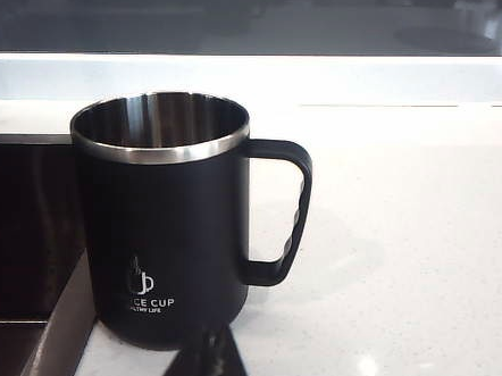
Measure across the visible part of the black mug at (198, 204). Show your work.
True size: about 12.2 cm
Endpoints: (183, 93), (215, 327)
Size in the image = sqrt((215 - 183)^2 + (327 - 93)^2) = 236 px
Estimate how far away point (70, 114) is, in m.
0.567
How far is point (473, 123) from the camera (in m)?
0.581
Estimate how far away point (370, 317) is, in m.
0.282
